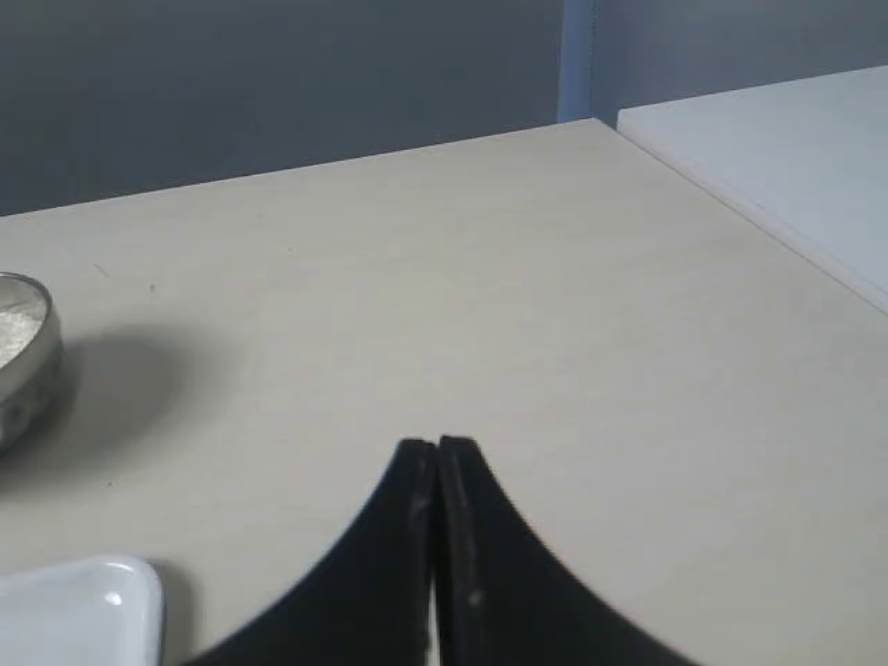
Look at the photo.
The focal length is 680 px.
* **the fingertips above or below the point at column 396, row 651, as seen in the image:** above
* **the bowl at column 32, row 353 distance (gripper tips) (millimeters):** 297
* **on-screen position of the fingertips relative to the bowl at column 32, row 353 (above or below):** below
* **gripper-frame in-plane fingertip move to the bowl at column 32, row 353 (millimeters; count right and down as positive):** [-198, 69]
